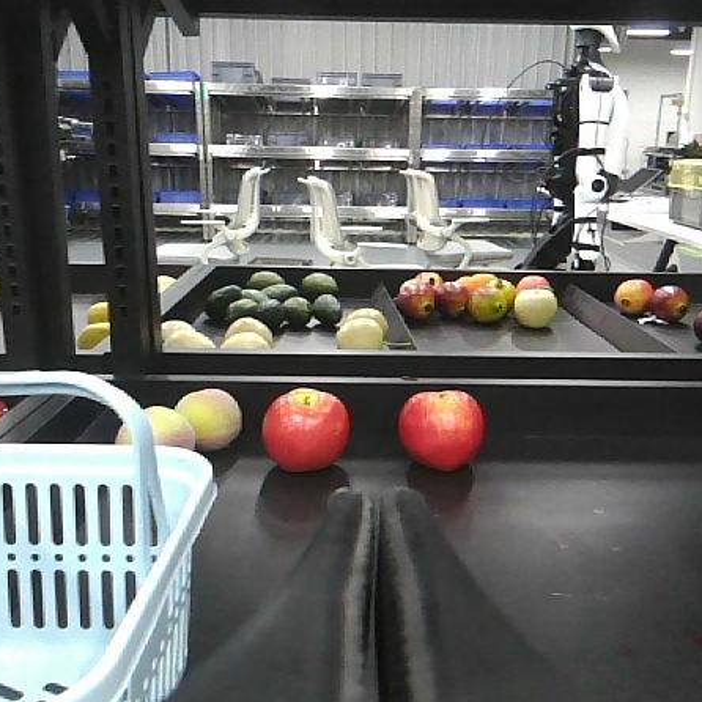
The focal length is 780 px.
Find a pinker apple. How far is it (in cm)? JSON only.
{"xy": [439, 424], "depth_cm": 84.6}
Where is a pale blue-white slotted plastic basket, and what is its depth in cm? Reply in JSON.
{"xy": [35, 559], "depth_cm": 54.8}
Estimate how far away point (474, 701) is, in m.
0.067
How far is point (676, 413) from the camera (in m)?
0.979
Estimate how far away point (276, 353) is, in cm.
106.5
